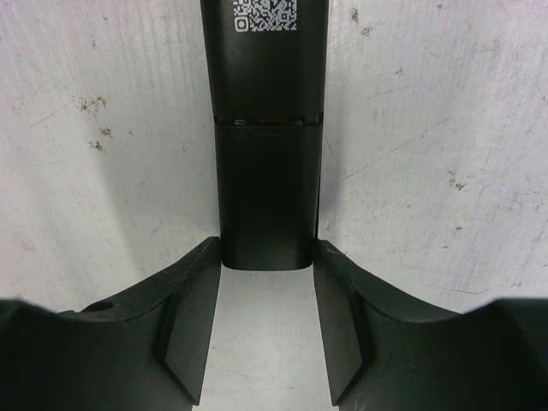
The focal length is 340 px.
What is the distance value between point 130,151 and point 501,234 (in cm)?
17.4

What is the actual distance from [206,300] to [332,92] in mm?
89

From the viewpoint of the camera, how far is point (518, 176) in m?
0.146

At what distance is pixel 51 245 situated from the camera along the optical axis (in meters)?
0.158

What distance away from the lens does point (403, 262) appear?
0.554ft

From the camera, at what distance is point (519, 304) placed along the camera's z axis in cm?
3.4

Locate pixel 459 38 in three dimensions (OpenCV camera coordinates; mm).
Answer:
(66, -58, 117)

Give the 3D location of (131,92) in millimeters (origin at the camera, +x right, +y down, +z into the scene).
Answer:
(-52, -42, 124)

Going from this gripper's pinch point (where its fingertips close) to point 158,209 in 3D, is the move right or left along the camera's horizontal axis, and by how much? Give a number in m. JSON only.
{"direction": "left", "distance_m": 0.048}

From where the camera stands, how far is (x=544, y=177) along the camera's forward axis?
0.480 feet

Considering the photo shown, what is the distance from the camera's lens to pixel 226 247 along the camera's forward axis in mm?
142

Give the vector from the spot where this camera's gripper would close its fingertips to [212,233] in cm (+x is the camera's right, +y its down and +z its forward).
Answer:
(-2.5, -0.5, 0.8)

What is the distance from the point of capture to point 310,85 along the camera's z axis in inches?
4.40

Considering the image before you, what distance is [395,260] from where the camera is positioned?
0.551 feet

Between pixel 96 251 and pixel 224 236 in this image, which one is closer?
pixel 224 236

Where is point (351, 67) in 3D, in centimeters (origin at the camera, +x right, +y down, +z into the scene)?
(2.9, -5.0, 12.1)

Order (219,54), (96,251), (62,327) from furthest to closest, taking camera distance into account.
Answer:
(96,251) → (219,54) → (62,327)

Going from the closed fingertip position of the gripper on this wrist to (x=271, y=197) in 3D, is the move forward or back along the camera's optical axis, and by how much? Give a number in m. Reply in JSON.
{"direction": "back", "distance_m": 0.019}

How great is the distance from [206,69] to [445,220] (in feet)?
0.407

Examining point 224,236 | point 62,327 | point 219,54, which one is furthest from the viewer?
point 224,236

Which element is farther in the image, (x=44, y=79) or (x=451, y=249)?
(x=451, y=249)

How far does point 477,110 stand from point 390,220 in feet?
0.188

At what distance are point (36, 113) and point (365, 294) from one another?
13.4cm

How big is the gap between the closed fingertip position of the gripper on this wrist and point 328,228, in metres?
0.031

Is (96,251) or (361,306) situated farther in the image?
(96,251)

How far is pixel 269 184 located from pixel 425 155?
67 mm

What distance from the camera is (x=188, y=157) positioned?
13.8 cm
